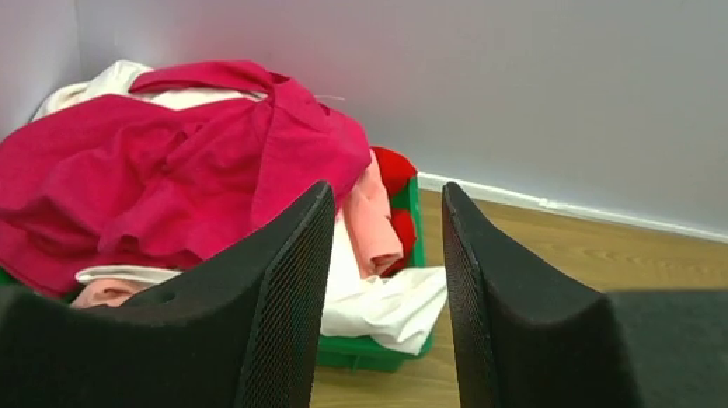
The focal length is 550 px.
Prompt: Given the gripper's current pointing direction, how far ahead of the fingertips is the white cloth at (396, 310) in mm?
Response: 95 mm.

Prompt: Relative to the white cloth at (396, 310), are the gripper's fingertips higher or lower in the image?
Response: Higher.

